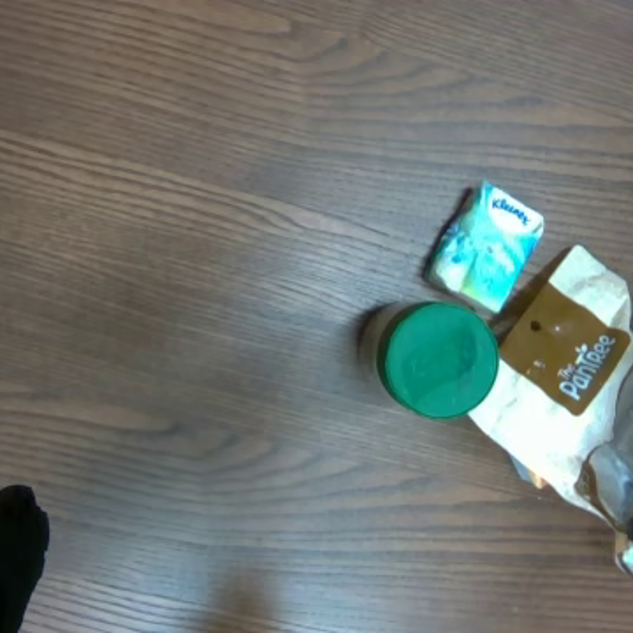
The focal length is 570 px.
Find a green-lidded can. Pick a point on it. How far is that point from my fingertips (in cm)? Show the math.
Where the fingertips would meet: pixel (316, 520), depth ≈ 9.5 cm
Green-lidded can: pixel (431, 350), depth ≈ 31.5 cm
Ahead = object depth - fingertip depth = 31.5 - 9.5 = 22.0 cm
Right of the fingertips ≈ 6.1 cm
Down from the fingertips ≈ -1.6 cm
Total distance = √(ahead² + right² + down²) = √(22.0² + 6.1² + (-1.6)²) = 22.9 cm
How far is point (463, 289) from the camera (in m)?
0.376
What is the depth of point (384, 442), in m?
0.400
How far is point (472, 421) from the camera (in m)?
0.405
